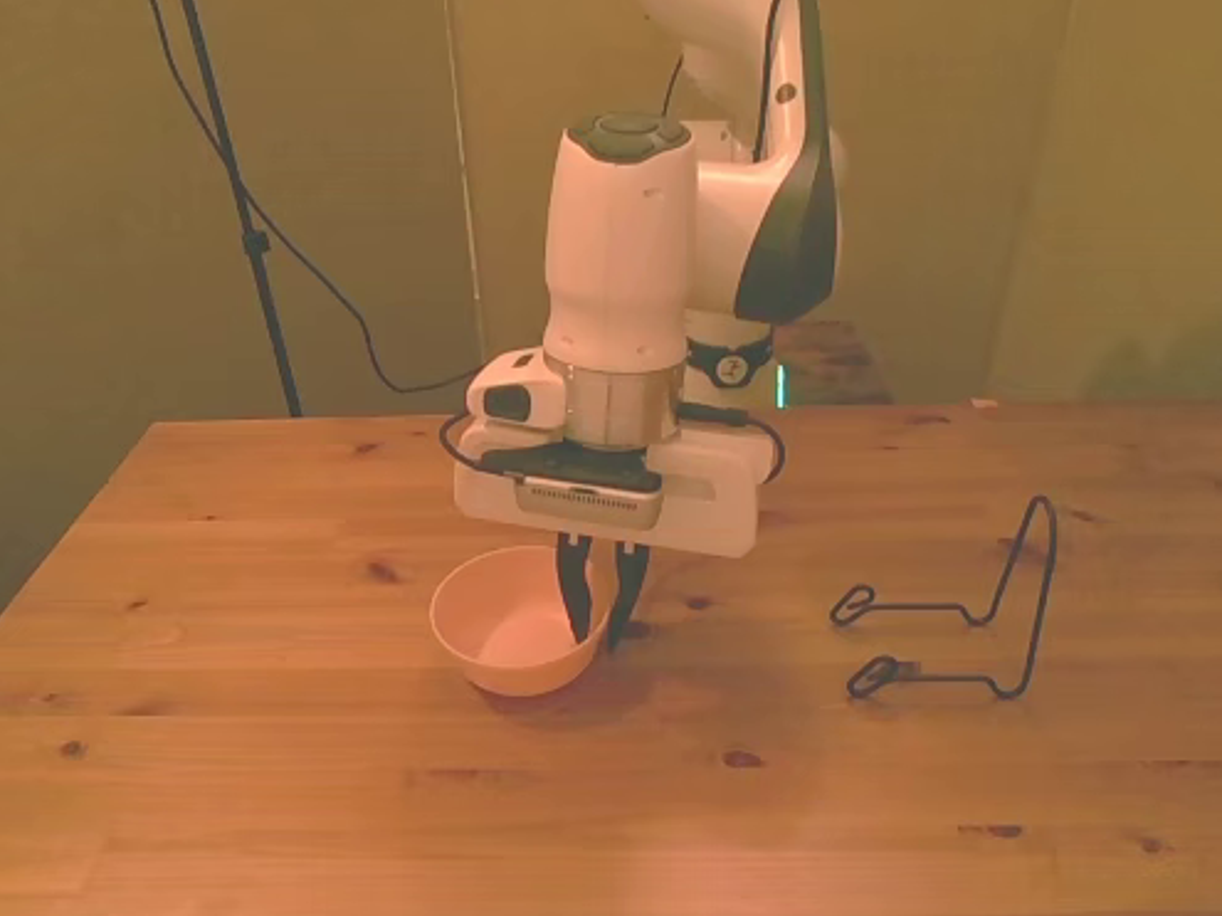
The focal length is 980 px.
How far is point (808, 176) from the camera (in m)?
0.595
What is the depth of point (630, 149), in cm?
51.3
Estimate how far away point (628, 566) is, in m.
0.647
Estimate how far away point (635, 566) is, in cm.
64.6
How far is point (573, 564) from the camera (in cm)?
65.7
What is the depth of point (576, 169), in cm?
52.0
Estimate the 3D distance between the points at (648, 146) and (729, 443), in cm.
18.0
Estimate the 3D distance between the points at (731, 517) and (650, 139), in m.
0.228
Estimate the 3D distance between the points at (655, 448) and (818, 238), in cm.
15.9
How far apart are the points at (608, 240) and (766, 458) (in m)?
0.169
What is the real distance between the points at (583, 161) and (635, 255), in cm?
5.6
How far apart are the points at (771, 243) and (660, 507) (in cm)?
17.4
